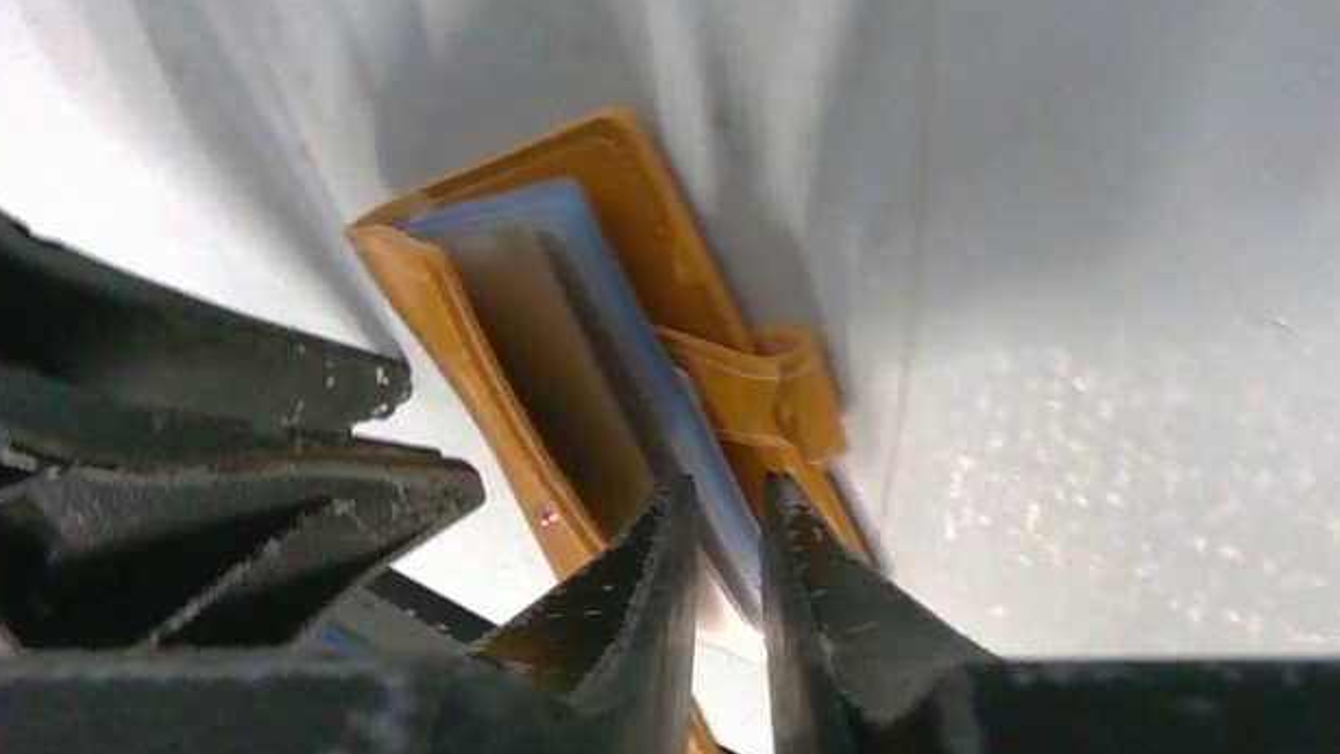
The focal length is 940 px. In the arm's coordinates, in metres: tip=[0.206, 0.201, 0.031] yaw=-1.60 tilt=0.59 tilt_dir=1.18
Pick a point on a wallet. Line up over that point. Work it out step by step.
Wallet: at (521, 354)
Going straight down, the gripper lands at: (753, 458)
Offset right in the picture ≈ -0.038 m
Offset up in the picture ≈ 0.013 m
Picture right, in the arm's axes = (cos(yaw), sin(yaw)) = (cos(-1.60), sin(-1.60)) = (-0.029, -1.000)
Picture up, in the arm's axes = (-sin(yaw), cos(yaw)) = (1.000, -0.029)
Move = offset right * picture right + offset up * picture up = -0.038 * (-0.029, -1.000) + 0.013 * (1.000, -0.029) = (0.014, 0.038) m
Target = tip + move = (0.206, 0.201) + (0.014, 0.038) = (0.220, 0.239) m
Length of the move = sqrt(0.014^2 + 0.038^2) = 0.040 m
Lined up to begin with (within 0.02 m)? 0.040 >= 0.02, so no
